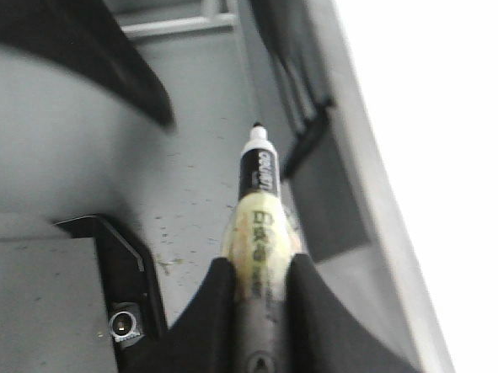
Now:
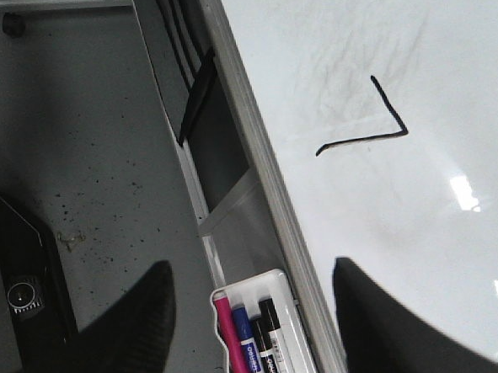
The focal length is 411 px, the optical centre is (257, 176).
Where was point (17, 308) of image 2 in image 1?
[119, 337]
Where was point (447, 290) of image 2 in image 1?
out of view
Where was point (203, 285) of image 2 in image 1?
hidden
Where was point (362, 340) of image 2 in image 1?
on the gripper
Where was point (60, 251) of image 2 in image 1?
[158, 273]
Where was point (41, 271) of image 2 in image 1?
[141, 297]
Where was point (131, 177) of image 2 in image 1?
[227, 200]
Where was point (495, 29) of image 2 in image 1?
out of view
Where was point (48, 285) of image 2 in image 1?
[147, 311]
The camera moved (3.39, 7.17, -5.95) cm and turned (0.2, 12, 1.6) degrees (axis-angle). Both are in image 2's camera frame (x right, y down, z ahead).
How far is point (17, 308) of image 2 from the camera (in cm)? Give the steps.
Match in image 1: (119, 337)
Lens distortion: small
Corrected for the turn = (119, 337) rotated by (-0.2, -12, -1.6) degrees = (19, 360)
Disparity in y = 360 - 308 = 52 px
Pixels from centre = 360 - 176 = 184 px
Depth = (focal length · move down - pixels from centre · move ahead) / disparity = (411 · 7.17 - 184 · (-5.95)) / 52 = (2946.87 - (-1094.8)) / 52 = 4041.67 / 52 = 77.7 cm
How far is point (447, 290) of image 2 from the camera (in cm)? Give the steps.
Match in image 1: out of view, so can't triangulate
Estimated depth ≈ 25.3 cm
